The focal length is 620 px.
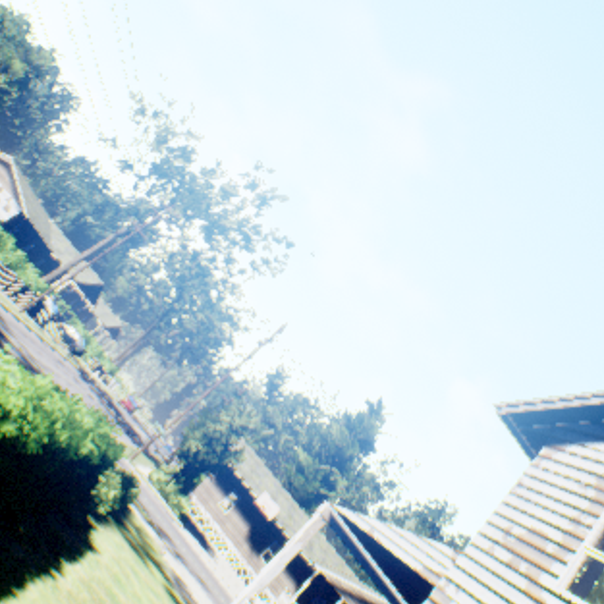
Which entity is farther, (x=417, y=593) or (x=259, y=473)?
(x=259, y=473)

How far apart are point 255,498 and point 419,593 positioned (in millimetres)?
40943

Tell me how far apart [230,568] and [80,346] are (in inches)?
1060

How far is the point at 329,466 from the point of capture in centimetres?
6486

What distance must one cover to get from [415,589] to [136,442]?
45674 mm

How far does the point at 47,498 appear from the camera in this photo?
11810mm

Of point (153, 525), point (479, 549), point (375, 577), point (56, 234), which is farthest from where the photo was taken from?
point (56, 234)

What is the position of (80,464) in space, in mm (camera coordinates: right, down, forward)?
(-3819, 2666, 12175)

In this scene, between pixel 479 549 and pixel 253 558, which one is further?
pixel 253 558

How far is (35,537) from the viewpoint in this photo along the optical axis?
12.4 metres

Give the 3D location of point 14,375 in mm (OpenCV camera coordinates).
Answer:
(-3200, 711, 7684)

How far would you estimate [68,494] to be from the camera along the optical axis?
1368cm

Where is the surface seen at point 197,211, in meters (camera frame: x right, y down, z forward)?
(-7.82, -7.47, 48.44)

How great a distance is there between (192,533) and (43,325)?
21.5 meters

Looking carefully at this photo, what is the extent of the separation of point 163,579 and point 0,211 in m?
49.9

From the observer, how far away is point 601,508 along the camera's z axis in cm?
1039

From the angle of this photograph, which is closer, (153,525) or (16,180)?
(153,525)

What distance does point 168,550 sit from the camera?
2641cm

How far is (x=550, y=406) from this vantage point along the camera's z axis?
12364 mm

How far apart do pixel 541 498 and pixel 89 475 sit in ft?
28.3

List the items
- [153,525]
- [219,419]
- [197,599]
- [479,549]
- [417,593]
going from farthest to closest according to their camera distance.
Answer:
1. [219,419]
2. [153,525]
3. [197,599]
4. [417,593]
5. [479,549]

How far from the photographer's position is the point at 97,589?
13679 millimetres

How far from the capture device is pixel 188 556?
103 ft
